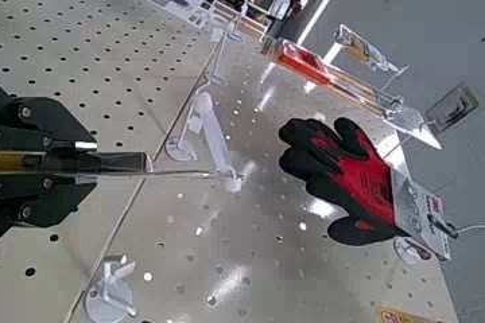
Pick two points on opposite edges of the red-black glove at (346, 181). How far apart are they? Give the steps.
Real size ≈ 14.6 cm
Opposite edges: (302, 120), (386, 238)
Size in the image = √((386 - 302)² + (238 - 120)²) = 145 px
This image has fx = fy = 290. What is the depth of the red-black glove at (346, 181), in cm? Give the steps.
Distance = focal length × real size / size in the image = 290 × 14.6 / 145 = 29.2 cm
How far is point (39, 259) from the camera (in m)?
0.22
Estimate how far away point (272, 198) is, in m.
0.35
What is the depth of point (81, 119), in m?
0.31
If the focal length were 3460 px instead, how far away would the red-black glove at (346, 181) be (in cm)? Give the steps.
Distance = focal length × real size / size in the image = 3460 × 14.6 / 145 = 348.4 cm
